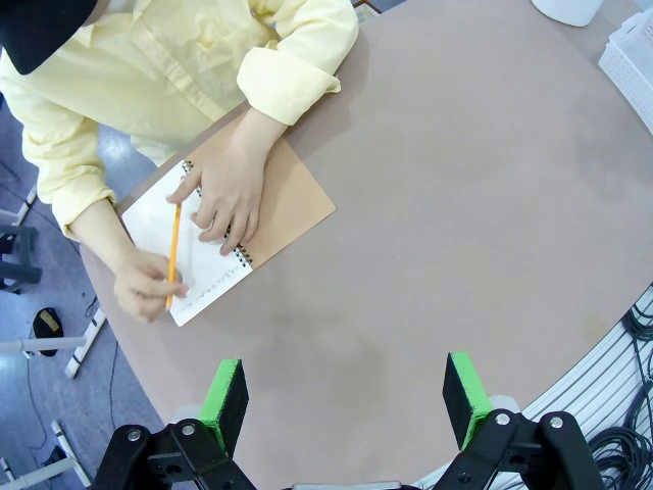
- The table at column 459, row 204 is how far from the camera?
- It's about 46 cm away.
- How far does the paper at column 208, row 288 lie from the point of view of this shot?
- About 50 cm.
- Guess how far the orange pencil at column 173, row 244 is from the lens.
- 48 cm, roughly.
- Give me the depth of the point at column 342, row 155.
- It's 49 cm away.
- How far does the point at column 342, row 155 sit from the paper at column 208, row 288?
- 26 cm or so.
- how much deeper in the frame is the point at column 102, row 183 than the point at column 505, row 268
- by 8 cm
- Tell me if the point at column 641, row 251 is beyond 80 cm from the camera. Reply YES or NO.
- NO
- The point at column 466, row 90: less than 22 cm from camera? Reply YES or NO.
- NO
